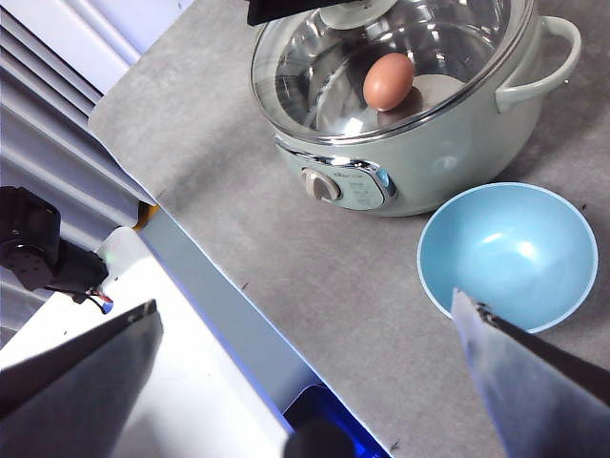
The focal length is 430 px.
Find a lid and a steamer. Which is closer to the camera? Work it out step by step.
Lid: at (315, 66), depth ≈ 45.2 cm
Steamer: at (428, 163), depth ≈ 32.8 cm
Comparison: 32.8 < 45.2
Closer: steamer
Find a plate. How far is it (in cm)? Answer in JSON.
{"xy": [510, 253], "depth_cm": 35.2}
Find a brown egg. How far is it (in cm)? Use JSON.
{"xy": [389, 81], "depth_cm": 39.6}
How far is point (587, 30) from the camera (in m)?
0.430
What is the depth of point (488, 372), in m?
0.115
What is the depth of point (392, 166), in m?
0.328
